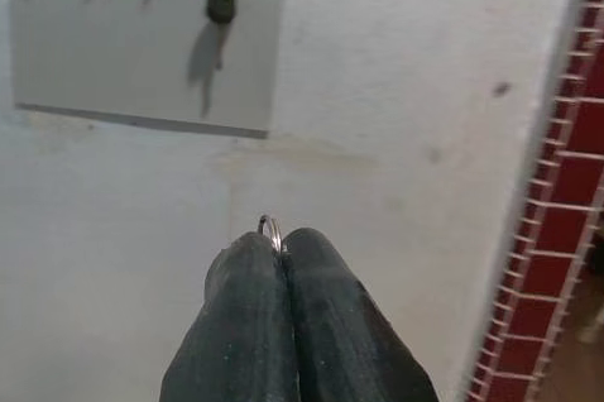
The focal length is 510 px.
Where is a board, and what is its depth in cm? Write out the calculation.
Pixel: (143, 39)
Endpoints: (10, 32), (278, 32)
Apparent size = 278 - 10 = 268 px
Real size ~ 28.3 cm
Depth = focal length * real size / apparent size = 510 * 28.3 / 268 = 53.9 cm
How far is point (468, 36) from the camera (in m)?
0.502
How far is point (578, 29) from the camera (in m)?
0.475
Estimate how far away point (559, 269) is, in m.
0.544
